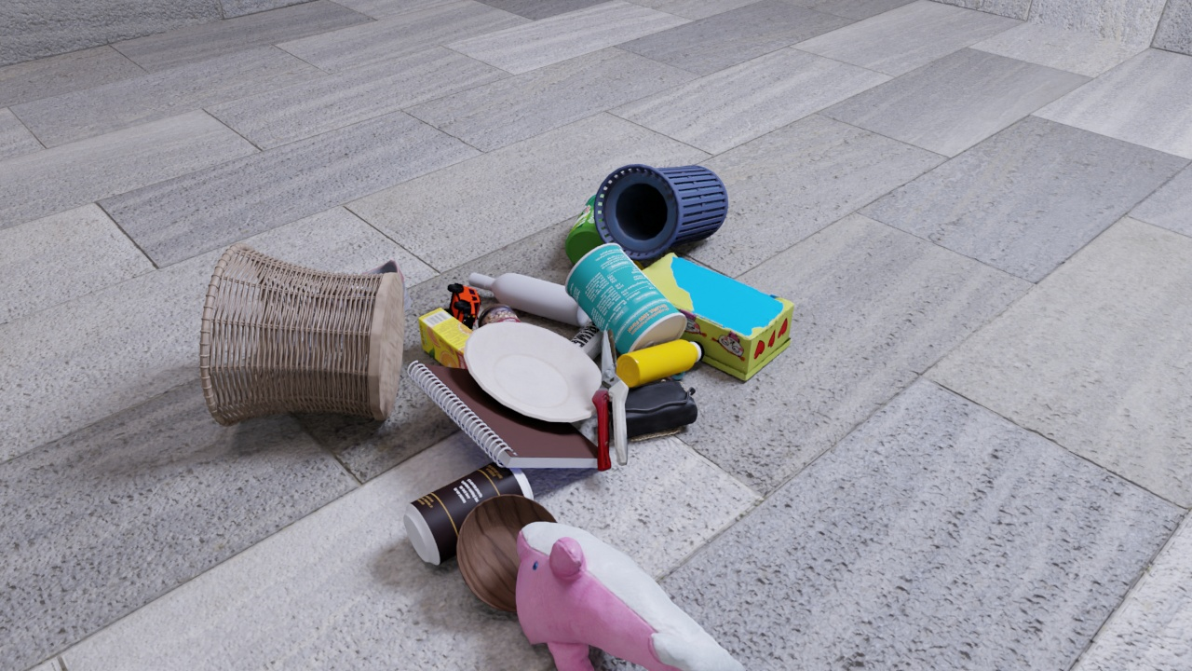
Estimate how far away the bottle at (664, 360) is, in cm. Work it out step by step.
Endpoints: (616, 374), (701, 348)
Actual size ≈ 11.7 cm
Apparent size = √((701 - 616)² + (374 - 348)²) = 89 px
Focal length ≈ 850 px
Distance from the camera = focal length · actual size / apparent size = 850 · 11.7 / 89 = 111.7 cm
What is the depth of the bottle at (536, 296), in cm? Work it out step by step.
Endpoints: (469, 282), (586, 314)
Actual size ≈ 18.4 cm
Apparent size = √((586 - 469)² + (314 - 282)²) = 121 px
Distance from the camera = focal length · actual size / apparent size = 850 · 18.4 / 121 = 129.3 cm
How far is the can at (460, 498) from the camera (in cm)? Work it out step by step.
Endpoints: (410, 541), (526, 477)
Actual size ≈ 14.4 cm
Apparent size = √((526 - 410)² + (541 - 477)²) = 132 px
Distance from the camera = focal length · actual size / apparent size = 850 · 14.4 / 132 = 92.7 cm
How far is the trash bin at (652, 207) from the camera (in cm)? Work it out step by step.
Endpoints: (593, 207), (728, 207)
Actual size ≈ 21.4 cm
Apparent size = 728 - 593 = 135 px
Distance from the camera = focal length · actual size / apparent size = 850 · 21.4 / 135 = 134.7 cm
